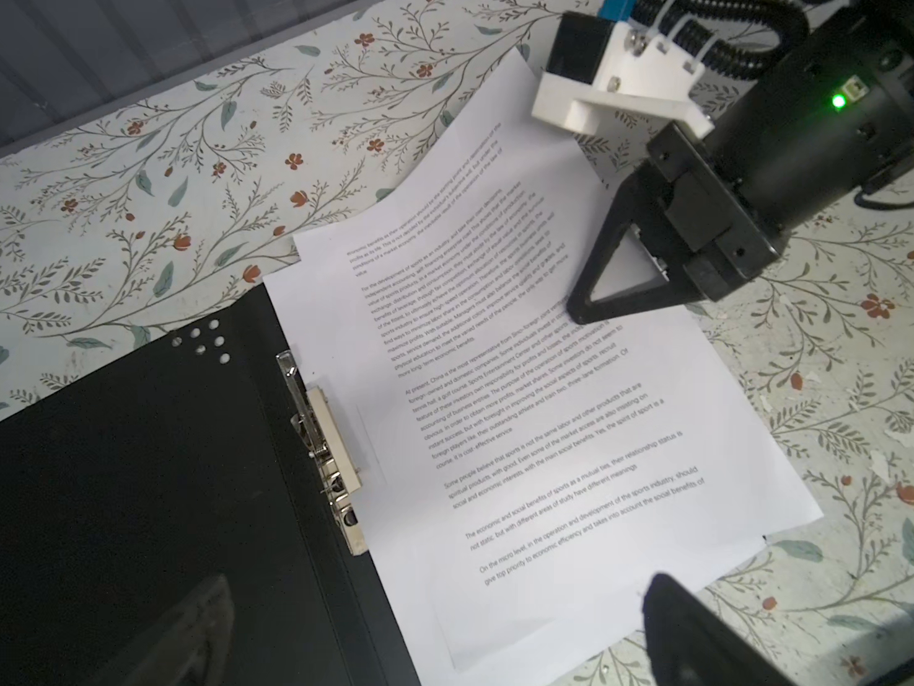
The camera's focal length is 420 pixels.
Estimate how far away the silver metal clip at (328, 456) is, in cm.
26.2
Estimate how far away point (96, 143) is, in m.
0.41
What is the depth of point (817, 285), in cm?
29.3
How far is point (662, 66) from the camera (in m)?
0.20
